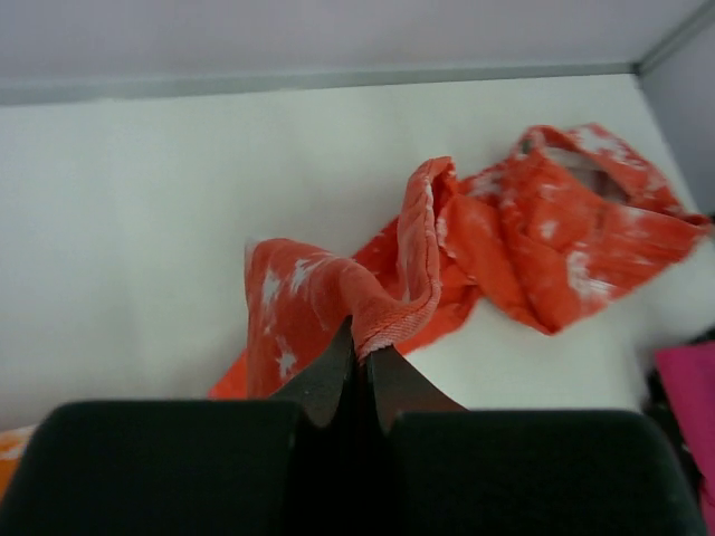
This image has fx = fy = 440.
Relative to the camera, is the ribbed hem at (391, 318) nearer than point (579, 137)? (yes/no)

yes

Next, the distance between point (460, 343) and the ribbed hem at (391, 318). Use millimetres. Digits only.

454

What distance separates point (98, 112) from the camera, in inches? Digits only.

20.0

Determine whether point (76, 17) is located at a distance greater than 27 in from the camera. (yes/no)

no

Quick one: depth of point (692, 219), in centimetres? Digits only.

61.6

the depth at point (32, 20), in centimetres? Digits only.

42.8

